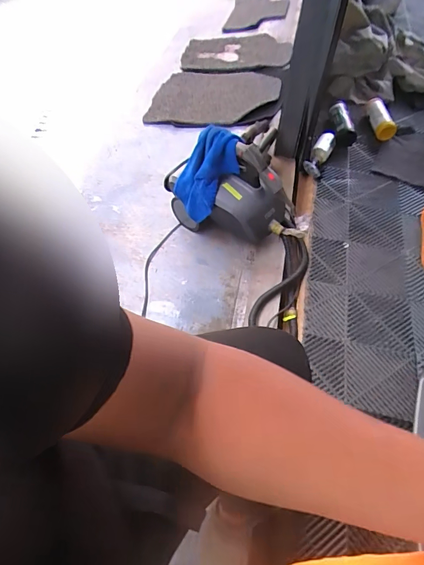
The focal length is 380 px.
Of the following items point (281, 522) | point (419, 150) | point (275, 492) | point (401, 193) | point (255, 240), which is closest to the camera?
point (275, 492)

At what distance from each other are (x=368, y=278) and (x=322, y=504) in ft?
3.50

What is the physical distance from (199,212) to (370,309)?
626 millimetres

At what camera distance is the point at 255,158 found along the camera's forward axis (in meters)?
1.11

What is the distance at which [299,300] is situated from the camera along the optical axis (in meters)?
1.20

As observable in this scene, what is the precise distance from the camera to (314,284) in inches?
48.50

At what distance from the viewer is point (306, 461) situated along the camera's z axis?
27.9 cm

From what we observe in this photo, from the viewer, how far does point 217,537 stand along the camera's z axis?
844 mm

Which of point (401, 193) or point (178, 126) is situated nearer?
point (401, 193)

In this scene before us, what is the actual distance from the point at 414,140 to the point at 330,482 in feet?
5.79

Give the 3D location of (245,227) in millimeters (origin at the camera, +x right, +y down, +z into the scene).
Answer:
(111, -181, 1253)

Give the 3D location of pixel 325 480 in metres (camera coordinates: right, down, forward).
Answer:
(0.082, 0.143, 0.274)

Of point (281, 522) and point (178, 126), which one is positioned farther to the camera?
point (178, 126)

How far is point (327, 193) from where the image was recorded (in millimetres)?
1462

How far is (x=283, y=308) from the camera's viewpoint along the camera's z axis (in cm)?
118.8

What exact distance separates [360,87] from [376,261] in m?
0.93

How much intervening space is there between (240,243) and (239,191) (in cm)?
20.0

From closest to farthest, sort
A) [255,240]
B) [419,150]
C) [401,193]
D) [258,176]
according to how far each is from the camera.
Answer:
[258,176] → [255,240] → [401,193] → [419,150]

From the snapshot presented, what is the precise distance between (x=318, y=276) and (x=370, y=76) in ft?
3.74

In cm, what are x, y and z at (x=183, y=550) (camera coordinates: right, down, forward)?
(-6.4, 59.4, 83.8)

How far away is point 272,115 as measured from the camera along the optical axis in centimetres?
175.5

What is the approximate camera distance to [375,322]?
1.16m

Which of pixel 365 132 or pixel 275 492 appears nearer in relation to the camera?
pixel 275 492
